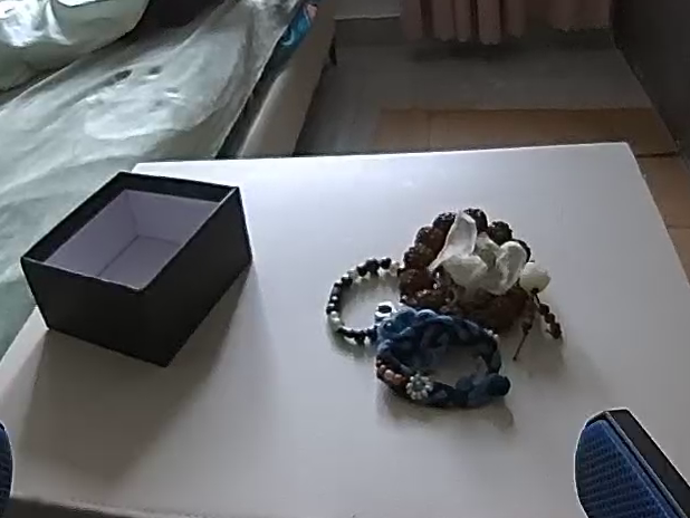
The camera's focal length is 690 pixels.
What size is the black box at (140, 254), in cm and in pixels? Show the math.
True size ~ 13.4 cm
Edges: (74, 335), (199, 182)
Size in the image = sqrt((199 - 74)**2 + (335 - 182)**2) = 198 px
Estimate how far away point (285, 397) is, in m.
0.366
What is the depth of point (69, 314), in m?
0.419
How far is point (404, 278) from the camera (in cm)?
39.7
